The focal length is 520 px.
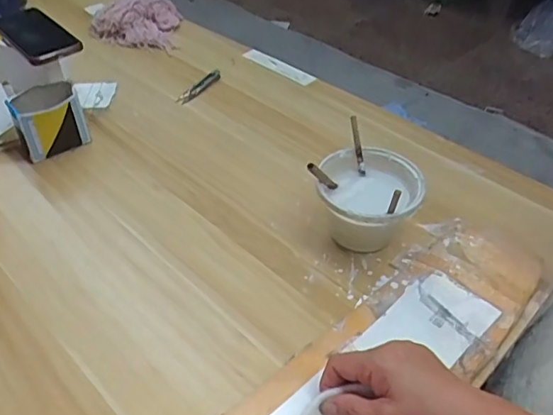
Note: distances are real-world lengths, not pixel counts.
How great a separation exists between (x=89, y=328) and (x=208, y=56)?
1.756 ft

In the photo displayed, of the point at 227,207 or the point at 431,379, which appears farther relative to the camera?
the point at 227,207

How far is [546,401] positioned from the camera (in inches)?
23.80

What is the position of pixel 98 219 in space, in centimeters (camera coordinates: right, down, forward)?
(-20.8, 1.4, 60.3)

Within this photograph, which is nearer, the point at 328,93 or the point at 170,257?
the point at 170,257

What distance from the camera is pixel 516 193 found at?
2.171ft

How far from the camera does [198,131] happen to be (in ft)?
2.399

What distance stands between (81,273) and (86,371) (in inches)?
4.58

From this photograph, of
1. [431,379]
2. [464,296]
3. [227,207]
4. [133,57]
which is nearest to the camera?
[431,379]

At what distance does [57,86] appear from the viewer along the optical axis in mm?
672

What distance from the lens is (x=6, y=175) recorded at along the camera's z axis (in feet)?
2.155

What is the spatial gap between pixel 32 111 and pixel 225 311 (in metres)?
0.364

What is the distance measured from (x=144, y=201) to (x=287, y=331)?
247 millimetres

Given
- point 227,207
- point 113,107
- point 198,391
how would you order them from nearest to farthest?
point 198,391, point 227,207, point 113,107

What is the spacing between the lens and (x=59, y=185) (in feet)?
2.134

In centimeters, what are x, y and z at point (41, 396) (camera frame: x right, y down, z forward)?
(-20.7, 16.6, 44.9)

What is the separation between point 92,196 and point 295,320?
11.71 inches

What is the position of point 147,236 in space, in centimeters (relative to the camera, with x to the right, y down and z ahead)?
(-14.7, 3.3, 59.0)

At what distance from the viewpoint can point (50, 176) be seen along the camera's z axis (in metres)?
0.662

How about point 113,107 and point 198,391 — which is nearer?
point 198,391

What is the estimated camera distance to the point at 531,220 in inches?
24.69

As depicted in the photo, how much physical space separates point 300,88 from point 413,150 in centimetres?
20.1

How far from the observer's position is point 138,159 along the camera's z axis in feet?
2.274
